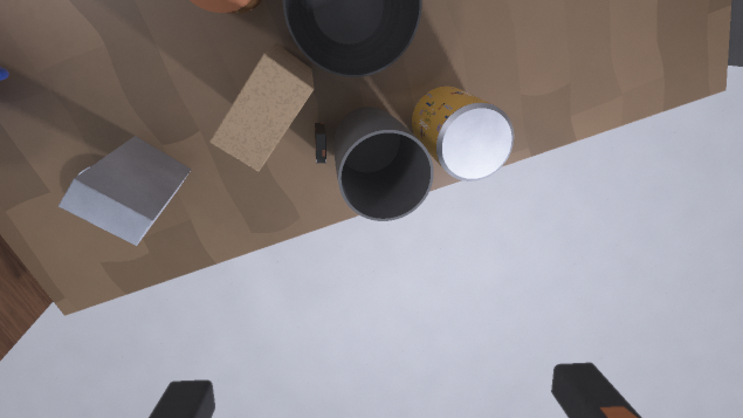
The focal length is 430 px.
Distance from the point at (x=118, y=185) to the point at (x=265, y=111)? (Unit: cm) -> 14.9
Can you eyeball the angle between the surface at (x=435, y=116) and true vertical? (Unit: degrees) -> 0
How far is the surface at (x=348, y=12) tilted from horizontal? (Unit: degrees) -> 0
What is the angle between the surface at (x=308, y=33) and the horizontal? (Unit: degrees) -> 59
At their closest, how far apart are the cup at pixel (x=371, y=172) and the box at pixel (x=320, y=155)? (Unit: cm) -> 0.8
